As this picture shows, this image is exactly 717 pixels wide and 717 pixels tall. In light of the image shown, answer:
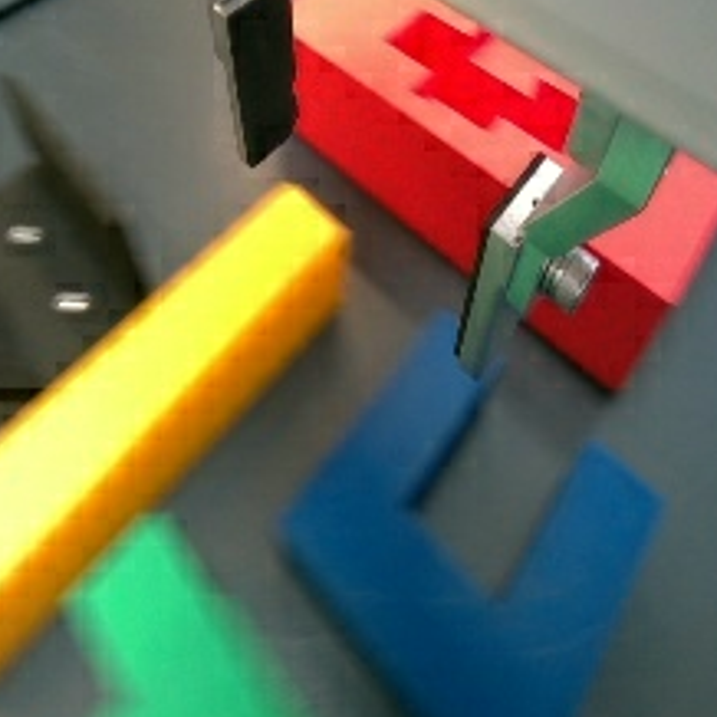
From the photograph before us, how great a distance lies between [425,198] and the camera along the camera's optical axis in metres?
0.262

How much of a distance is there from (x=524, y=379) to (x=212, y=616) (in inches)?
6.33

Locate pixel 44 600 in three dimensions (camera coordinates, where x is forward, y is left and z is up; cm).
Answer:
(18.6, 11.7, -6.7)

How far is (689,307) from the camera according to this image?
0.266 m

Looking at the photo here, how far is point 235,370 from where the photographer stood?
0.215m

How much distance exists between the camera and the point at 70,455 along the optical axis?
0.598 feet

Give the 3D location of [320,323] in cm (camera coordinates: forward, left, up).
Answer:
(25.4, 1.9, 1.3)

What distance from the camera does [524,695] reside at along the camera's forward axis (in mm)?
161

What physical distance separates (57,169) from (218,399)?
5.12 inches

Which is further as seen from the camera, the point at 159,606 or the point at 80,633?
the point at 80,633

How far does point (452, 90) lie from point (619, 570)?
8.27 inches

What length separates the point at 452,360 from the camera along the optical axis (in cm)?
21.3

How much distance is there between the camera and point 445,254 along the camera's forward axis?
274 millimetres

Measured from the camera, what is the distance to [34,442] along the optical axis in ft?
0.604

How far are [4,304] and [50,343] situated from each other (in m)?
0.035

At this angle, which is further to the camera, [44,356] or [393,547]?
[44,356]

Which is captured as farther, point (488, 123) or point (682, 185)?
point (488, 123)

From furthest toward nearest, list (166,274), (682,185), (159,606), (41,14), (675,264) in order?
(41,14), (166,274), (682,185), (675,264), (159,606)

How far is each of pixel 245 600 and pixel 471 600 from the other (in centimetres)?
8.6

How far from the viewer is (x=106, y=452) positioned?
0.602 feet

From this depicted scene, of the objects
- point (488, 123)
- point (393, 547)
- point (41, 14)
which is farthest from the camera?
point (41, 14)

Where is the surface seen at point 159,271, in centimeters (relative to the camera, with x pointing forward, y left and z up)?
(26.8, 10.6, 3.5)

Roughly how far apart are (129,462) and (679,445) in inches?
9.11
